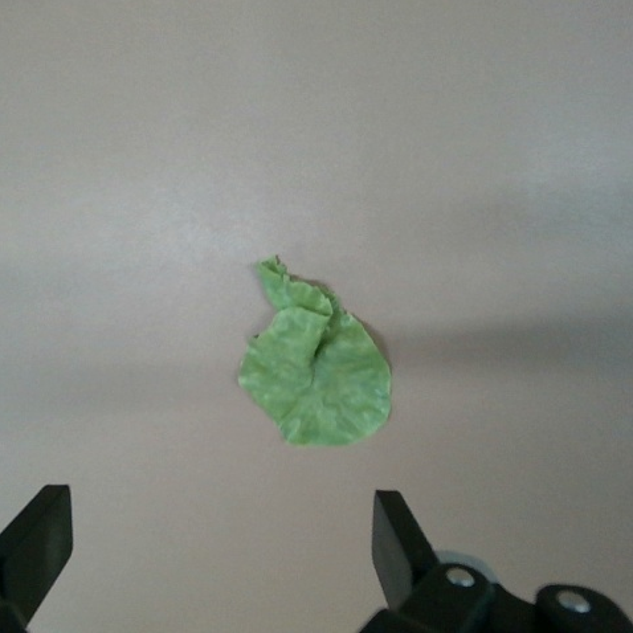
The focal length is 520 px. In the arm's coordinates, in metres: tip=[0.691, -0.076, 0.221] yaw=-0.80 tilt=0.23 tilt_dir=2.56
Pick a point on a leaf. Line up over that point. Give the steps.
Leaf: pixel (318, 375)
Spot straight below the gripper: (308, 364)
Error right in the image ≈ 0.006 m
Error up in the image ≈ -0.010 m
Image right, in the arm's axes = (cos(yaw), sin(yaw)) = (cos(-0.80), sin(-0.80)) = (0.697, -0.717)
Image up, in the arm's axes = (-sin(yaw), cos(yaw)) = (0.717, 0.697)
Move = error right × image right + error up × image up = 0.006 × (0.697, -0.717) + (-0.010) × (0.717, 0.697) = (-0.003, -0.011) m
New position = tip + move = (0.691, -0.076) + (-0.003, -0.011) = (0.688, -0.087) m
Length of the move = √((-0.003)² + (-0.011)²) = 0.011 m
Lined up before moving (within 0.02 m)? 0.011 < 0.02, so yes
